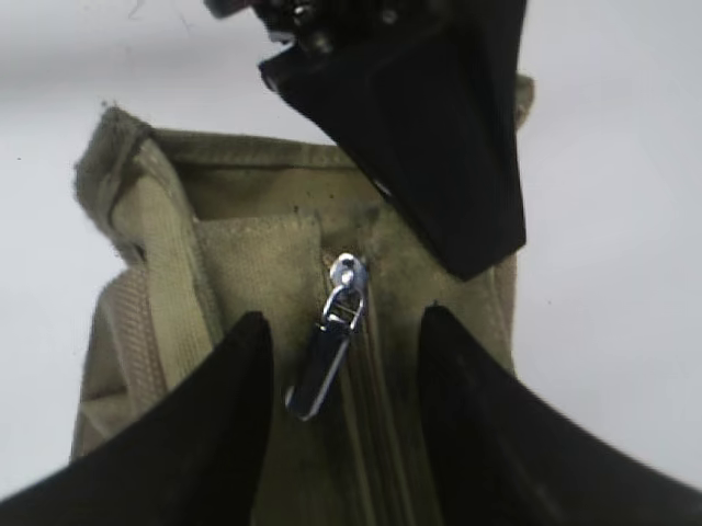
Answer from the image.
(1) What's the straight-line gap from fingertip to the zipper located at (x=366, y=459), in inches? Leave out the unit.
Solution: 1.0
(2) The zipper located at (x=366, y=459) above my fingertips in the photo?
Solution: no
